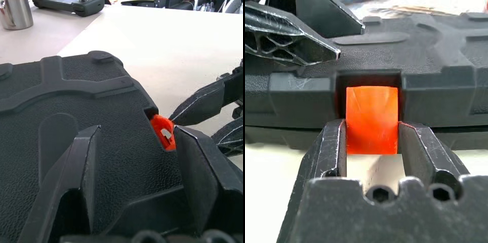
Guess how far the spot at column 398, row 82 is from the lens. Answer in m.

0.109

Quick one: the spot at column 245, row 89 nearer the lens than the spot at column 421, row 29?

yes

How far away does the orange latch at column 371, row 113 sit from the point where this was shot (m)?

0.106

